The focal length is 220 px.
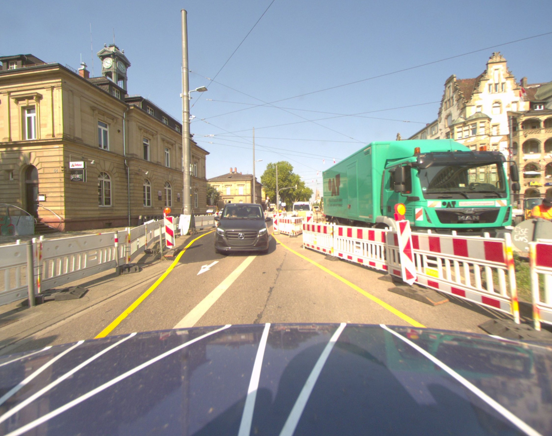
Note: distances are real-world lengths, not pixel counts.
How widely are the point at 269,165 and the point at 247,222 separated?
67.6 metres

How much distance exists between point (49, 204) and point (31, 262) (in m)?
14.4

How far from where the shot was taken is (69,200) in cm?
1387

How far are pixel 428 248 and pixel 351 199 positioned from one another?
198 inches

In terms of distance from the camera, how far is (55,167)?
13.5 meters

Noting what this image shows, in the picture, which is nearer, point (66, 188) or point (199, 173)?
point (66, 188)

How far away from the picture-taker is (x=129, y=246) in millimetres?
6099

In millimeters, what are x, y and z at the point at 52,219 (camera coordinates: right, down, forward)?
(-14222, 102, 13725)

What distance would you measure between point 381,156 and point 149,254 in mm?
8335

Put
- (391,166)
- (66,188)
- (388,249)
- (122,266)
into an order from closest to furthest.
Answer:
(388,249) < (122,266) < (391,166) < (66,188)

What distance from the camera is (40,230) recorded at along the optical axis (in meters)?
12.7

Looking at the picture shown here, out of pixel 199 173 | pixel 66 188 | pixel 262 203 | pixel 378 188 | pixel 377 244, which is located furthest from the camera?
pixel 262 203

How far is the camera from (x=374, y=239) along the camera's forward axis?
5289mm

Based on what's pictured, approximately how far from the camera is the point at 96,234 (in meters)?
13.5

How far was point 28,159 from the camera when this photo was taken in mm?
13718

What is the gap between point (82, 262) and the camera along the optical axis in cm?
468

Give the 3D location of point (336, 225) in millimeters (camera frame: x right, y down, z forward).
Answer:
(2935, 349, 11008)

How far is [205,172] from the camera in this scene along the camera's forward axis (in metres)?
33.7

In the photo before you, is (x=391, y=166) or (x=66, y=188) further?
(x=66, y=188)

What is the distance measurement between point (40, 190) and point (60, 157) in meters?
2.55

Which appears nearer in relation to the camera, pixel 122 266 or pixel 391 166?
pixel 122 266

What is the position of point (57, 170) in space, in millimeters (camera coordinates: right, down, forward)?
(-13709, -2956, 13484)

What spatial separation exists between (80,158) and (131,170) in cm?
420
